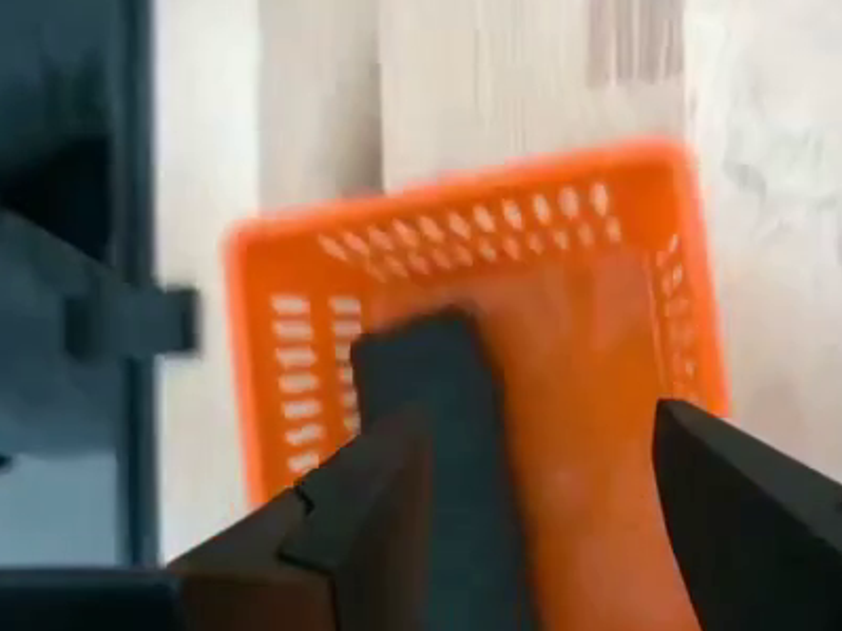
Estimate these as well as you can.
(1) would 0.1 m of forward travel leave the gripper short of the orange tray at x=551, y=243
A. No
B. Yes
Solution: A
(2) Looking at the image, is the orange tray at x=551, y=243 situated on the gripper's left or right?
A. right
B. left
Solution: A
